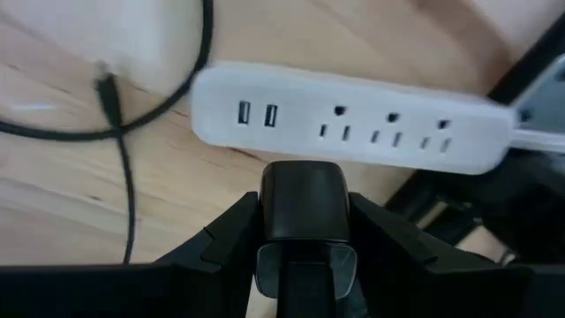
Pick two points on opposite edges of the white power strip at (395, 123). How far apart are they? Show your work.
Actual span ≈ 18.1 cm
Endpoints: (191, 99), (513, 137)
Apparent span = √((513 - 191)² + (137 - 99)²) = 324 px
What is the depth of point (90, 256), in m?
0.23
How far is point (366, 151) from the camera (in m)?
0.16
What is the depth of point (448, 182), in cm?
20.5
